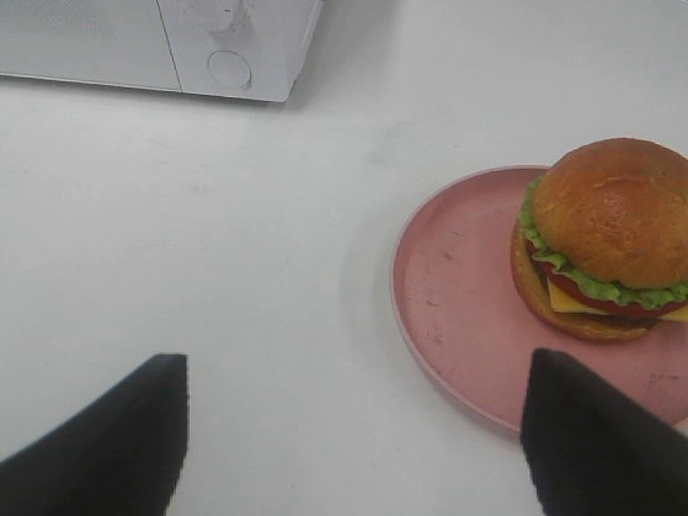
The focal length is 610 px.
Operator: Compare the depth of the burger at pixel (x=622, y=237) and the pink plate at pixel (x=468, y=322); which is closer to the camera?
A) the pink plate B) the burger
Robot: B) the burger
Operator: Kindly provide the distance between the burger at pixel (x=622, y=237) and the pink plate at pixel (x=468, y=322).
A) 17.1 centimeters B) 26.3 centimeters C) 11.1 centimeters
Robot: C) 11.1 centimeters
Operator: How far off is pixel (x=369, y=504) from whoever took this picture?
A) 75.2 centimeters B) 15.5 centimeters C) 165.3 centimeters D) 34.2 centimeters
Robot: D) 34.2 centimeters
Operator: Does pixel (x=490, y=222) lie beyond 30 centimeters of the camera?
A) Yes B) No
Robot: A) Yes
